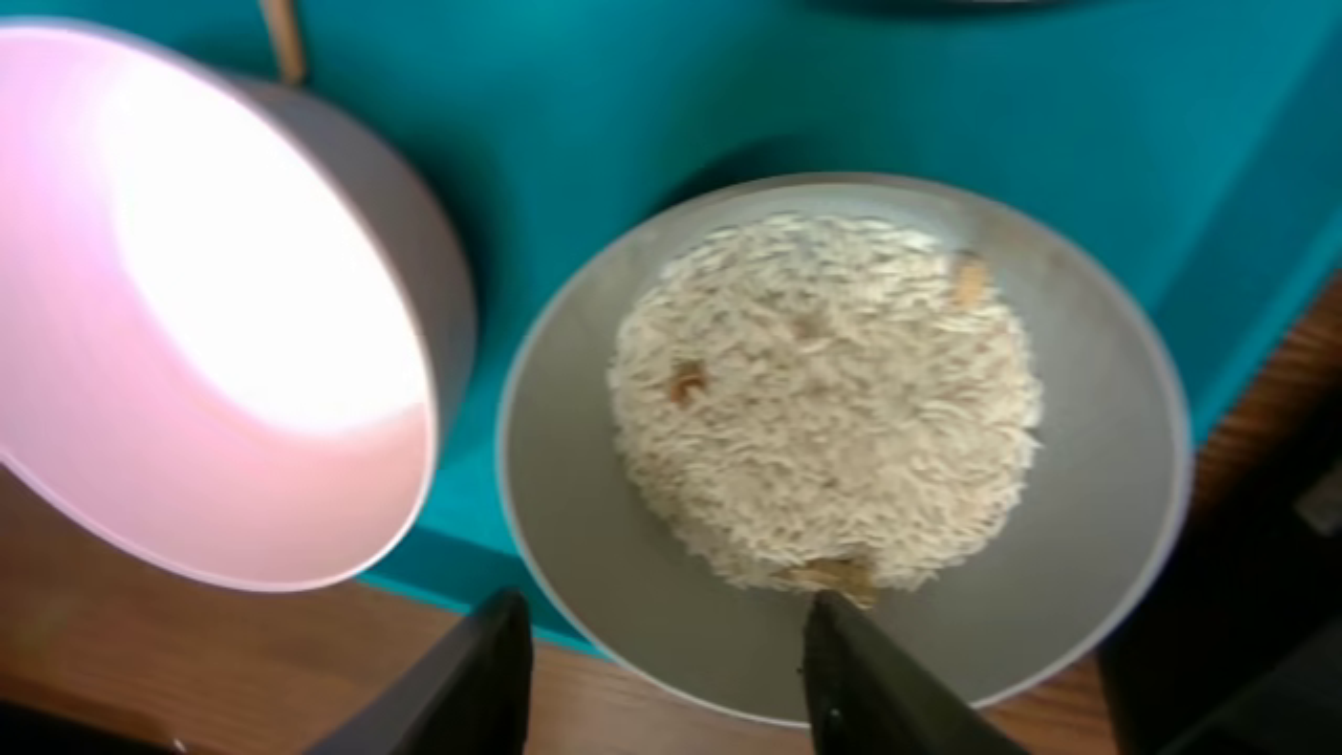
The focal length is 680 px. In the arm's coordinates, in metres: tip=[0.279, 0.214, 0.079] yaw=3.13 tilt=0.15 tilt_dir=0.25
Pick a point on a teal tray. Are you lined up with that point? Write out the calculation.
Teal tray: pixel (1135, 116)
Where the gripper would land: (712, 384)
Gap right in the picture ≈ 0.079 m
Gap up in the picture ≈ 0.060 m
Picture right, in the arm's axes = (cos(yaw), sin(yaw)) = (cos(3.13), sin(3.13)) = (-1.000, 0.012)
Picture up, in the arm's axes = (-sin(yaw), cos(yaw)) = (-0.012, -1.000)
Move = gap right × picture right + gap up × picture up = 0.079 × (-1.000, 0.012) + 0.060 × (-0.012, -1.000) = (-0.080, -0.059) m
Target = tip + move = (0.279, 0.214) + (-0.080, -0.059) = (0.199, 0.155) m
Length of the move = √((-0.080)² + (-0.059)²) = 0.099 m
Lined up (within 0.02 m)? 0.099 ≥ 0.02, so no
